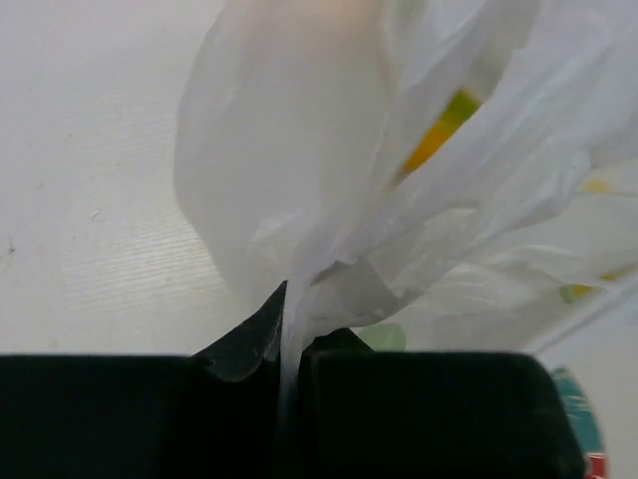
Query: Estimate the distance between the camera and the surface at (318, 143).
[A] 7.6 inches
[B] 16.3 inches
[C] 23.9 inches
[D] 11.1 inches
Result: D
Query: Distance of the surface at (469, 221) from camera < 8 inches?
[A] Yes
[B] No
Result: B
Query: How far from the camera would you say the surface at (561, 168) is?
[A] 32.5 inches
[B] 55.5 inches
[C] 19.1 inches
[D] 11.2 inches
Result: D
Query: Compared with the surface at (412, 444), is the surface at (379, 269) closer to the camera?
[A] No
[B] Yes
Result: A
